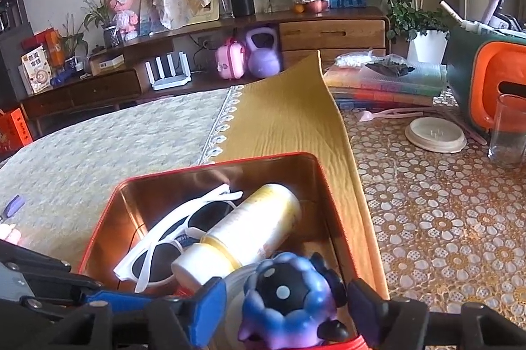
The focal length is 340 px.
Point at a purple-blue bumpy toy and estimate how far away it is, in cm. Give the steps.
Location: (288, 302)
Edges: (244, 297), (336, 308)
Size in the image = √((336 − 244)² + (308 − 297)²) = 93 px
Actual size ≈ 4.3 cm
Depth = focal length × actual size / size in the image = 340 × 4.3 / 93 = 15.7 cm
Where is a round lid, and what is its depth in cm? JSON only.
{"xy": [433, 133], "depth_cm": 40.7}
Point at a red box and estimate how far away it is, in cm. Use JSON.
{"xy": [8, 131], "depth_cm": 184.2}
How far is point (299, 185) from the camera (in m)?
0.297
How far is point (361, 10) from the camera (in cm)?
149.3
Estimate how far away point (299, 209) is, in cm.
26.9
